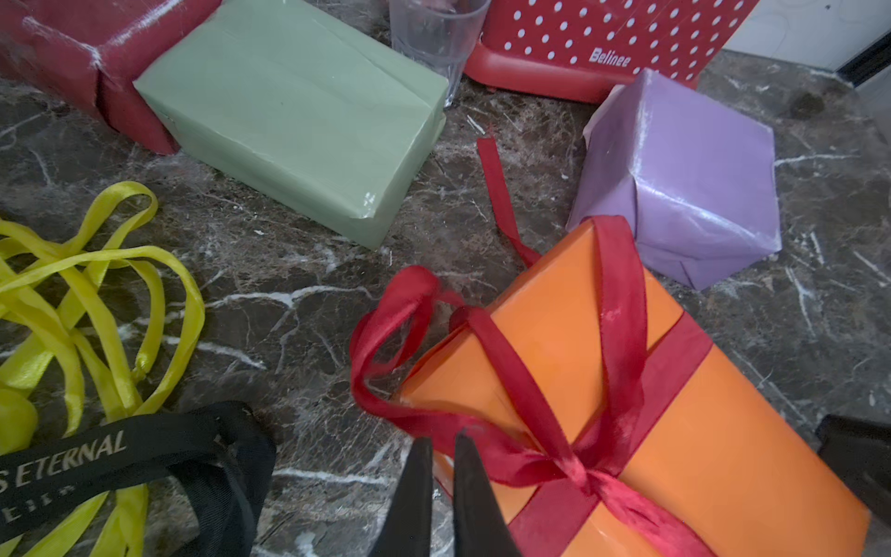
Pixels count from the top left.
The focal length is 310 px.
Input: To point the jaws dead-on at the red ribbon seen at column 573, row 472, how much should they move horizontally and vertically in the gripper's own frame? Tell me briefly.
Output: It's 5 cm to the right and 2 cm down.
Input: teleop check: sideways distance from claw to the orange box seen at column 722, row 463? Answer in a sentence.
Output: Compared with the fingertips, the orange box seen at column 722, row 463 sits off to the side by 12 cm to the right.
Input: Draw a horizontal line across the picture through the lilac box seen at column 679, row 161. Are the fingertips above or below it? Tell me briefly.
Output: The fingertips appear below the lilac box seen at column 679, row 161 in the picture.
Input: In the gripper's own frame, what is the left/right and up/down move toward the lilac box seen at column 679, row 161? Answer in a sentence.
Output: The gripper should go 18 cm to the right and 5 cm up.
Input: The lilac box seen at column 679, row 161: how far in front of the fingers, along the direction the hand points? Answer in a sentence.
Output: In the pointing direction, the distance still to close between the jaws and the lilac box seen at column 679, row 161 is 19 cm.
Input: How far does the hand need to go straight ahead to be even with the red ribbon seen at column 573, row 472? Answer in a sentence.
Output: In the pointing direction, the distance still to close between the jaws and the red ribbon seen at column 573, row 472 is 1 cm.
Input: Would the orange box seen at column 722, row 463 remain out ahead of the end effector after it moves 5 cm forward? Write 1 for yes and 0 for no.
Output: 0
